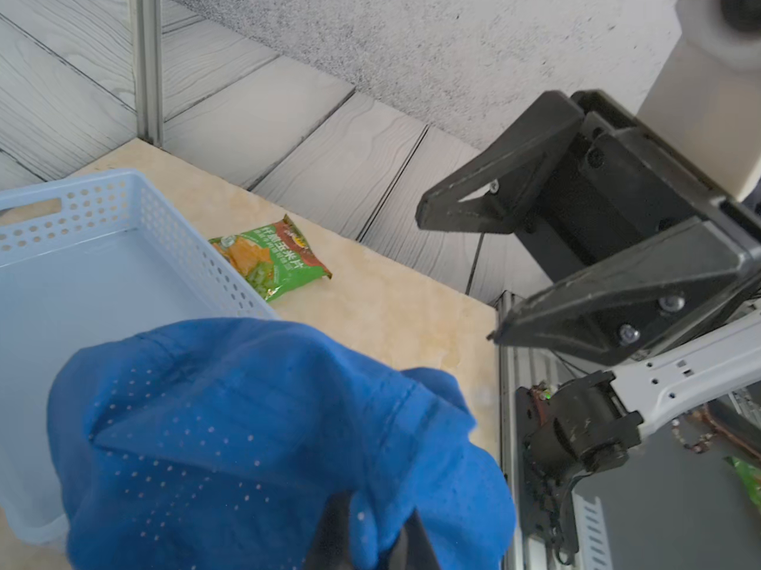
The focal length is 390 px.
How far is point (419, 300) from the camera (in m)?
0.651
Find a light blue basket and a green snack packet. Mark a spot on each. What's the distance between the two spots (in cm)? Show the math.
Light blue basket: at (8, 289), depth ≈ 42.1 cm
Green snack packet: at (270, 255), depth ≈ 53.9 cm
Offset across the image ≈ 25.9 cm
Depth offset = 53.9 − 42.1 = 11.8 cm
Straight-line distance = √(offset across the image² + depth offset²) = √(25.9² + 11.8²) = 28.5 cm
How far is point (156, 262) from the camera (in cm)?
50.9
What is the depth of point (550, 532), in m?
0.452
